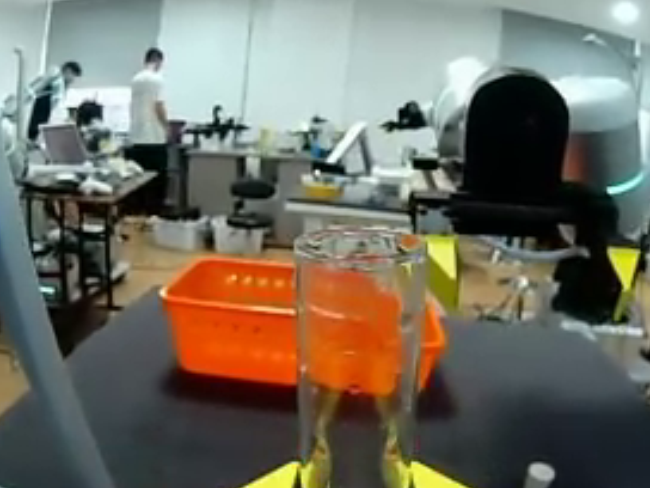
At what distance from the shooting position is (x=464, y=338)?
2.195 ft

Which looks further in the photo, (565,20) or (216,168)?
(565,20)

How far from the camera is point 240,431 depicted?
0.425 m

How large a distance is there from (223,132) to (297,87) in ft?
3.576

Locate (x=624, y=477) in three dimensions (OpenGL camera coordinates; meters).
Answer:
(0.272, -0.209, -0.368)

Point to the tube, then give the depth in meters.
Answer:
(359, 350), 0.081 meters

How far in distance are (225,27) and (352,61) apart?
1.427m

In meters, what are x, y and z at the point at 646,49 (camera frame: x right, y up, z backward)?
(3.695, 2.358, -4.760)

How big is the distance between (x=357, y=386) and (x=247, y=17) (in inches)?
220.92

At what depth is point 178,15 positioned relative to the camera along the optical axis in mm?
5088

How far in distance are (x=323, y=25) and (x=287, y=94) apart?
32.52 inches

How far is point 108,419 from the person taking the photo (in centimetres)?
41.5

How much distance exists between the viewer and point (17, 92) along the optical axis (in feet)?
8.288

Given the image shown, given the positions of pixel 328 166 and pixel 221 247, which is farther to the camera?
pixel 221 247

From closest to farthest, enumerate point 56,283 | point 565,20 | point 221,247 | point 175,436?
1. point 175,436
2. point 56,283
3. point 221,247
4. point 565,20

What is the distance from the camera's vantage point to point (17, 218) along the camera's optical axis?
224 mm

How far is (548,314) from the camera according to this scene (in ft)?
7.127

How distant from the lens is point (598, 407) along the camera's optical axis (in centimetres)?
49.2
